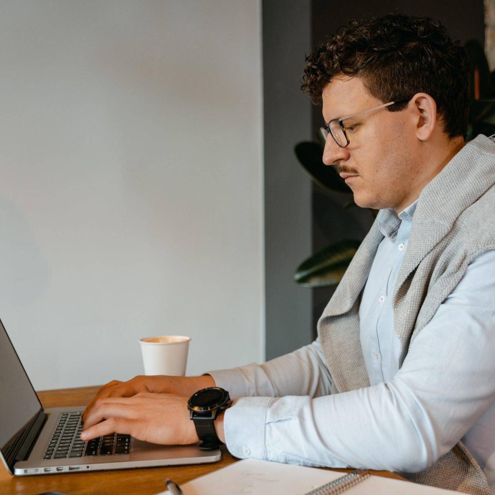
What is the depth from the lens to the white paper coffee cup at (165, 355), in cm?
133.1
